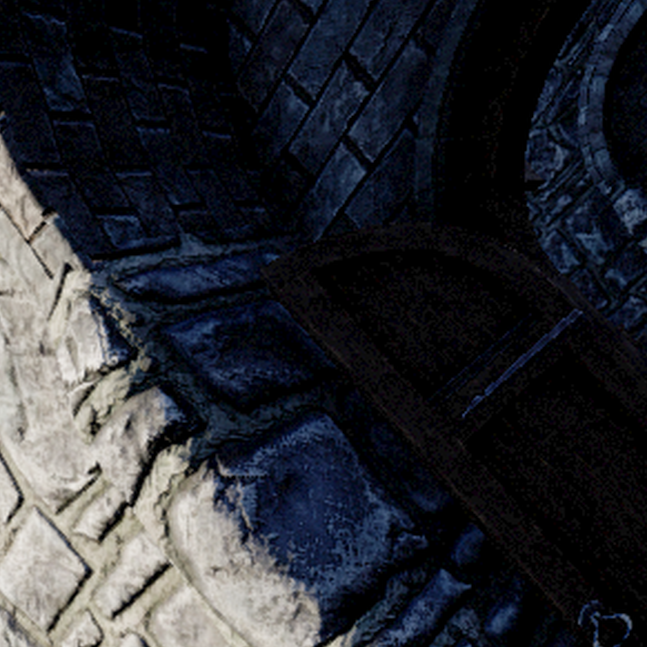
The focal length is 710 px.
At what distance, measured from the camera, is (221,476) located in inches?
78.8

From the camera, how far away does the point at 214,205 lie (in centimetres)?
287

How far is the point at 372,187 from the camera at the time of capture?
295cm

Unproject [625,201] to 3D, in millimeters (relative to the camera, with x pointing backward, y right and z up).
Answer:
(-8611, 3750, 1484)

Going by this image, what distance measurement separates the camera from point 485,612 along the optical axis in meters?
2.13

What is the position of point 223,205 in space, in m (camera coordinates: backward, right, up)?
(-2.91, -0.38, 0.45)

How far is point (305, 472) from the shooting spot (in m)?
2.14

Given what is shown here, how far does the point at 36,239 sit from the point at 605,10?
8287 mm

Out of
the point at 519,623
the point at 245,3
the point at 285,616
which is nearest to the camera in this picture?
the point at 285,616

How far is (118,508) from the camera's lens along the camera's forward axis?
2.52 metres

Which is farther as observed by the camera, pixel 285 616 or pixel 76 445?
pixel 76 445

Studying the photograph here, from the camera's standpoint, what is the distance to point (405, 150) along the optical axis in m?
2.84

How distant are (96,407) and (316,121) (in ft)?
5.07

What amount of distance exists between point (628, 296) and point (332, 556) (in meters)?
8.09

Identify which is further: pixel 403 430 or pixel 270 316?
pixel 270 316

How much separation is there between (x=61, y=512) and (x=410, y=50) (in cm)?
217

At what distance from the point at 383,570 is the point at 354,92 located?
6.10 feet

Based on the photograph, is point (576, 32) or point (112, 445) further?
point (576, 32)

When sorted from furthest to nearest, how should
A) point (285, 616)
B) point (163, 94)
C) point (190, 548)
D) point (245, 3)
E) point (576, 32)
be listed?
point (576, 32) > point (245, 3) > point (163, 94) > point (190, 548) > point (285, 616)

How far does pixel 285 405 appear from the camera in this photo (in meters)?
2.31

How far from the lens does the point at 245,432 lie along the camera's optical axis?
2124 mm

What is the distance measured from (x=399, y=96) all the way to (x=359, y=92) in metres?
0.18

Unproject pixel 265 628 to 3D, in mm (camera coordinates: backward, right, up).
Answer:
(-1932, -156, -851)
